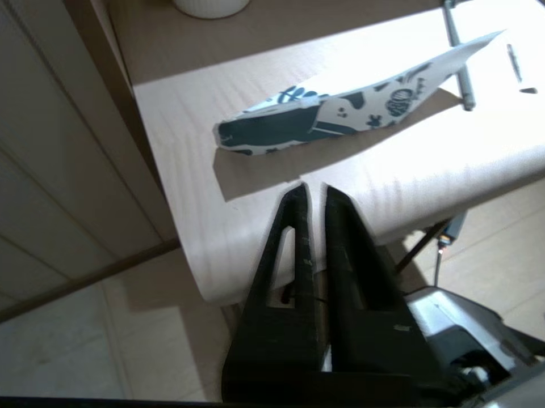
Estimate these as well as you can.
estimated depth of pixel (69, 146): 64.8 cm
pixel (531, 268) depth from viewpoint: 108.8 cm
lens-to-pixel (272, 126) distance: 28.8 cm
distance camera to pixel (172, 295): 110.4 cm
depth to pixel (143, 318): 107.8 cm
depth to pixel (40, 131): 59.5 cm
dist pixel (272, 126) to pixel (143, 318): 95.9 cm
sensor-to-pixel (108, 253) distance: 103.0 cm
